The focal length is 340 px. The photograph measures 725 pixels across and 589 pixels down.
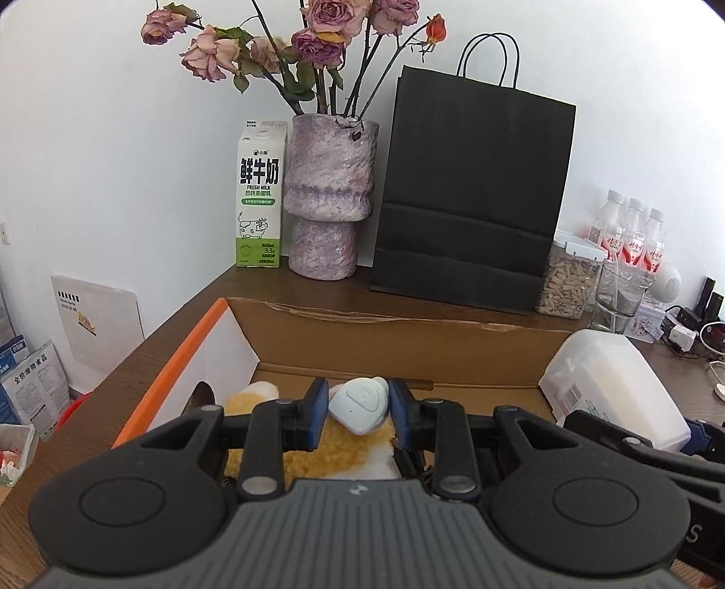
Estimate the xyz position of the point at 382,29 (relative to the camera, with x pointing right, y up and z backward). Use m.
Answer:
(0.027, 0.320, -0.299)

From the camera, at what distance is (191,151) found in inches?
21.61

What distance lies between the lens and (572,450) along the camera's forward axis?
2.49 inches

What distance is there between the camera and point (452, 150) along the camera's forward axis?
410 mm

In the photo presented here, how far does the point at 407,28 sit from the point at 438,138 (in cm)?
22.2

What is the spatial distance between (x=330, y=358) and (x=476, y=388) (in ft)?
0.472

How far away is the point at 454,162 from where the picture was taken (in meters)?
0.416

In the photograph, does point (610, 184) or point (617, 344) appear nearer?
point (617, 344)

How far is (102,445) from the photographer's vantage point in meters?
0.188

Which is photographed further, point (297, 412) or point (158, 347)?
point (158, 347)

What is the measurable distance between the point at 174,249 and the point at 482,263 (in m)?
0.605

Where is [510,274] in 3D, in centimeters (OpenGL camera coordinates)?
(22.0, 4.2, -45.9)

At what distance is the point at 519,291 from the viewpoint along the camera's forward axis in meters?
0.465

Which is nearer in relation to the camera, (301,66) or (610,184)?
(301,66)

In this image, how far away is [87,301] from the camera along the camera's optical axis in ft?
2.448

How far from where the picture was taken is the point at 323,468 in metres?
0.145

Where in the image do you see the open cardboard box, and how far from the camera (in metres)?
(408, 338), 0.287 metres

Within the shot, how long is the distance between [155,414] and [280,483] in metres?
0.136
